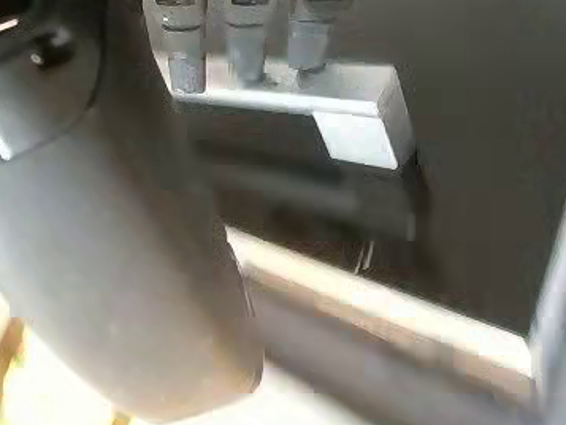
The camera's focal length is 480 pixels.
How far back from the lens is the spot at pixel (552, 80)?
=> It's roughly 27.5 centimetres from the lens.
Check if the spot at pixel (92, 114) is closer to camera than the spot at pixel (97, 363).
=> yes
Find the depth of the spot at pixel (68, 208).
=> It's about 7.2 centimetres away.
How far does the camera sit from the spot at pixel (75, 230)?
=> Somewhere near 7.5 centimetres.
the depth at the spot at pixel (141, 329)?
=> The spot at pixel (141, 329) sits about 10.0 centimetres away.
